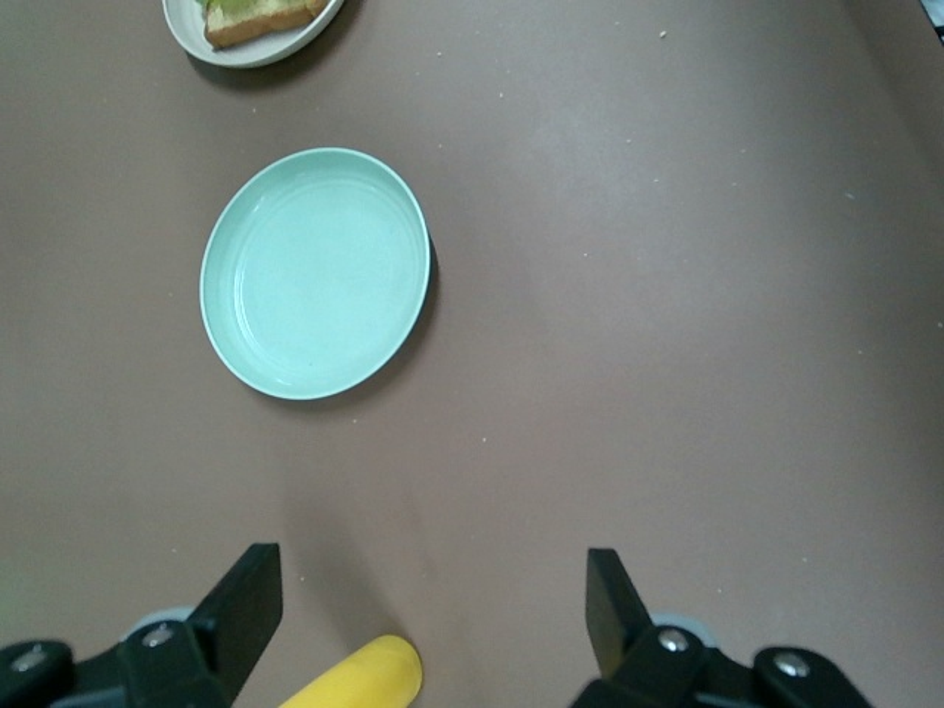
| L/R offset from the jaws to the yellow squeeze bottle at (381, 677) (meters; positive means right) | -0.05 |
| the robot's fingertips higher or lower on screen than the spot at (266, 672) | higher |
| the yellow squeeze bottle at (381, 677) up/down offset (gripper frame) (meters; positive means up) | -0.16 |
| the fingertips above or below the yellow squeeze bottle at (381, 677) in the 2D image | above |
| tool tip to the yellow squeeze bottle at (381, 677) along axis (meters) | 0.18 |
